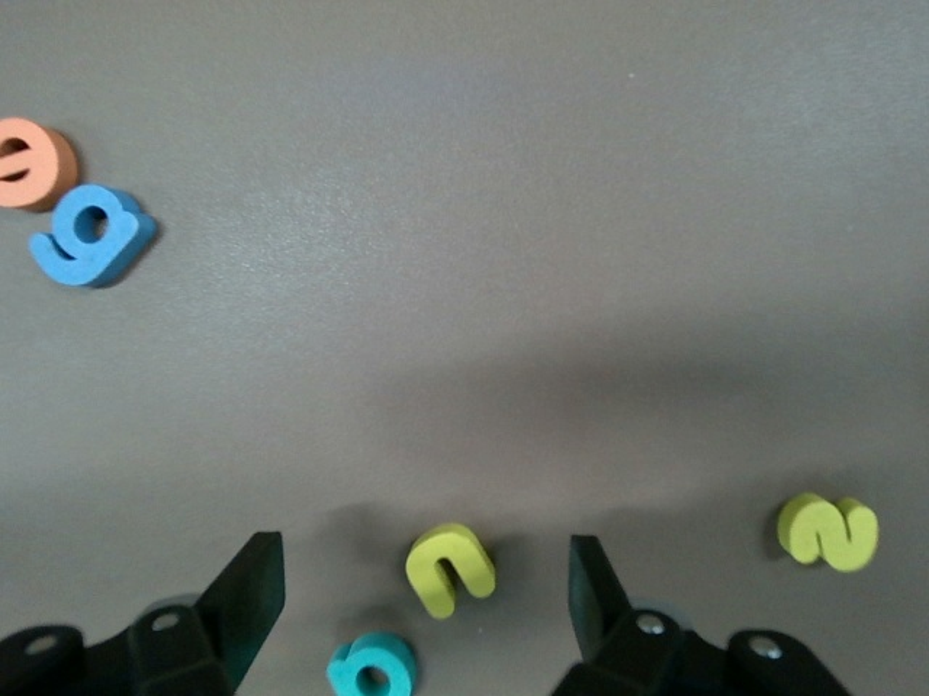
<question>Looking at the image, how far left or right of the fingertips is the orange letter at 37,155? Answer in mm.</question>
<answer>Best guess: 119 millimetres to the left.</answer>
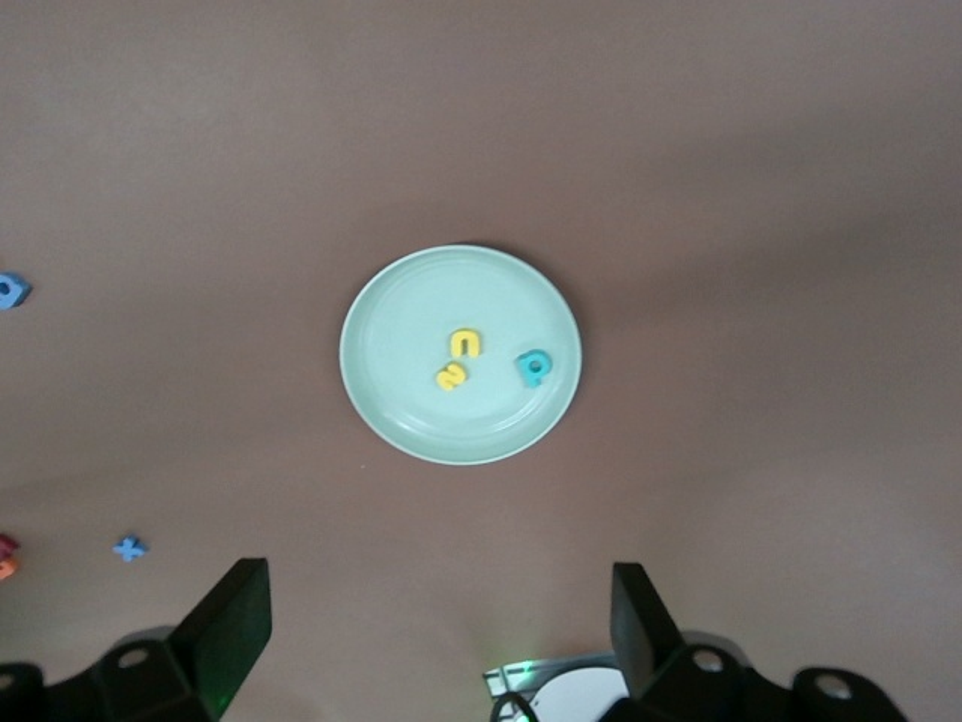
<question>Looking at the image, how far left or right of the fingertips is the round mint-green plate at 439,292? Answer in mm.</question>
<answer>Best guess: 23 millimetres to the left.</answer>
